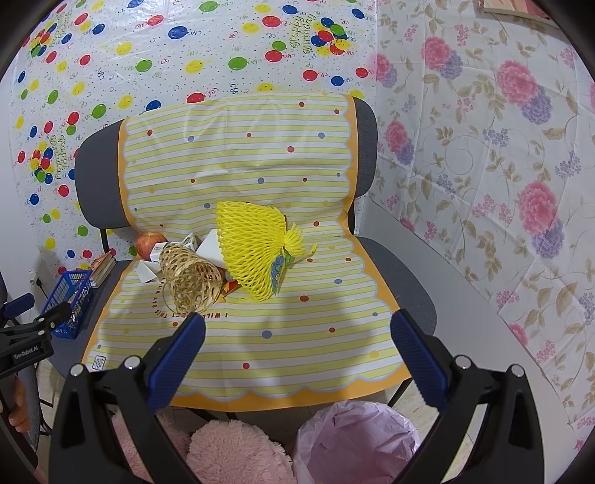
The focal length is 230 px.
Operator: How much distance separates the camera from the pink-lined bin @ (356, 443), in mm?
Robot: 387
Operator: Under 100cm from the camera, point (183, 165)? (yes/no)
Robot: Yes
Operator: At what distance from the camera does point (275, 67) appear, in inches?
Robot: 19.9
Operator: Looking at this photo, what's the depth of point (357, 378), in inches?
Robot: 11.2
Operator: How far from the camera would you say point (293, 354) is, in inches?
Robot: 12.0
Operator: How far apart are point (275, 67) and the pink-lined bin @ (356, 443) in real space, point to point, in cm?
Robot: 101.3
